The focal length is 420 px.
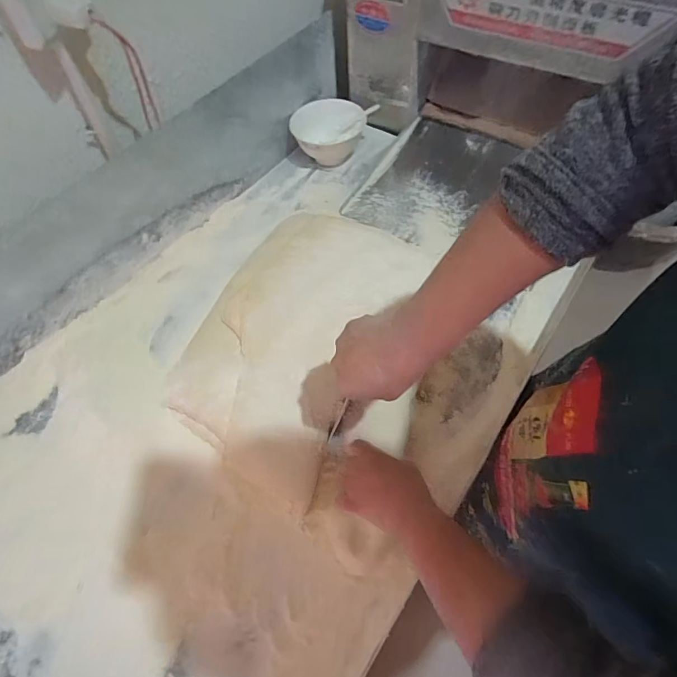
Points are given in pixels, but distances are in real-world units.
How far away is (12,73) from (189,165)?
235 millimetres

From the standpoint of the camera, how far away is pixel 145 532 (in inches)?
19.86

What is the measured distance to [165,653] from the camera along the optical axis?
45.4 centimetres

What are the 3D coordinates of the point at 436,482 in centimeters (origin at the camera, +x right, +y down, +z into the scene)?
(12.0, 17.6, 50.9)

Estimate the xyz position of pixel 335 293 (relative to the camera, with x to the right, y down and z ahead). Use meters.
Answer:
(-0.004, -0.065, 0.599)

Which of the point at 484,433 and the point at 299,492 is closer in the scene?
the point at 299,492

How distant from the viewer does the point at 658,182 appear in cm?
23.7

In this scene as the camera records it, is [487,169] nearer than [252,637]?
No

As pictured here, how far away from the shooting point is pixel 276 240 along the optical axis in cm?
67.2

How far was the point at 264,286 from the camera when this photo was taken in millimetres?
606

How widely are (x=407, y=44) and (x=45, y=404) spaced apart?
0.857 metres

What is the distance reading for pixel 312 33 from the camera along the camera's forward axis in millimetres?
762

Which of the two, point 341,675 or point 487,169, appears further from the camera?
point 487,169

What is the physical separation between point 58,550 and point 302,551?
29.4cm

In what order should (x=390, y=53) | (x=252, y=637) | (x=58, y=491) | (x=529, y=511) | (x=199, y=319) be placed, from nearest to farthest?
(x=529, y=511), (x=252, y=637), (x=58, y=491), (x=199, y=319), (x=390, y=53)

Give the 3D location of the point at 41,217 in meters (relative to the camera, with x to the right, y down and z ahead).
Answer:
(-0.389, -0.159, 0.544)

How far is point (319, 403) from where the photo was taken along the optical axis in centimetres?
52.8

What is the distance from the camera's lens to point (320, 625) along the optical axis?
0.459 metres

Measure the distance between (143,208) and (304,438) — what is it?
43.7cm

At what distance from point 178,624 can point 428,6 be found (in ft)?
3.099

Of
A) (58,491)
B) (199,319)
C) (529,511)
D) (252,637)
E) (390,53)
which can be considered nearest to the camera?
(529,511)

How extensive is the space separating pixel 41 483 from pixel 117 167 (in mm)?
432

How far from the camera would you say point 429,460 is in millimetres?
530
